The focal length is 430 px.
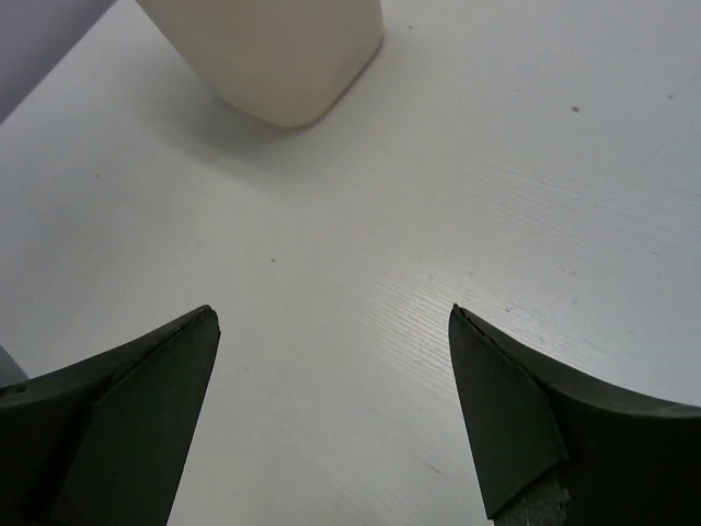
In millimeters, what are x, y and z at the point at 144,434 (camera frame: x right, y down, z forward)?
(-47, 38, 97)

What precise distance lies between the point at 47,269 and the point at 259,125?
0.288 metres

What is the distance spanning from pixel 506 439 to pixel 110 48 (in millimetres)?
752

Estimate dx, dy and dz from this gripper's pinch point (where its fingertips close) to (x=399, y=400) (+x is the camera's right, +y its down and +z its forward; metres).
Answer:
(0.042, 0.081, 0.170)

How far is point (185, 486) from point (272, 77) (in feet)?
1.166

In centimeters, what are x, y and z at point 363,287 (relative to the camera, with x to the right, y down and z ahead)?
(1.0, 1.5, 36.3)

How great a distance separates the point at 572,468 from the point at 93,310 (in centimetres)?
47.3

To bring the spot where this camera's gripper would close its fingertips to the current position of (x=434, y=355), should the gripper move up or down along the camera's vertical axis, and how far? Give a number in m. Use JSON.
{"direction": "down", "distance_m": 0.049}

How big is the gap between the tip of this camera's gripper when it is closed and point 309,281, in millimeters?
232

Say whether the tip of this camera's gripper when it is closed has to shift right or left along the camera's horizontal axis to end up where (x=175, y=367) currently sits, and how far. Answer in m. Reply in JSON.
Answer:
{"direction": "left", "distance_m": 0.040}

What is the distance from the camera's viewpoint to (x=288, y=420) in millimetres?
336

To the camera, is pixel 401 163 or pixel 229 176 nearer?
pixel 401 163

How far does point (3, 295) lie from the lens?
0.481 m

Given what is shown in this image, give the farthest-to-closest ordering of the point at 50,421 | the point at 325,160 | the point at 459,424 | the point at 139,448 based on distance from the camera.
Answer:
the point at 325,160
the point at 459,424
the point at 139,448
the point at 50,421

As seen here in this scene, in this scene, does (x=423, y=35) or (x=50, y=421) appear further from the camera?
(x=423, y=35)

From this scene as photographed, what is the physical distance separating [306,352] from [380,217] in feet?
0.443

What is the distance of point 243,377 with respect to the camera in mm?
360

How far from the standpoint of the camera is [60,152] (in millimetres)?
558

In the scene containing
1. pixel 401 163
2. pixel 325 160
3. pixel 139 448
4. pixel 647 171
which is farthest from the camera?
pixel 325 160

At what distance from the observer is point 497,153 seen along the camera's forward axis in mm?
379

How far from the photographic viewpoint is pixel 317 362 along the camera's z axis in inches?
13.71

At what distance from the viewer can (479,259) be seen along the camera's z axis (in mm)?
346

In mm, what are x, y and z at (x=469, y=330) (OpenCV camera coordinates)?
(35, 18, 126)

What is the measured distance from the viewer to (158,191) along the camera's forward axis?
0.478m

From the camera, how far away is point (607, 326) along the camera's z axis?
0.301 meters

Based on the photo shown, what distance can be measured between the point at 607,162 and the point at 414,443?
10.69 inches

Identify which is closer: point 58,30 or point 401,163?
point 401,163
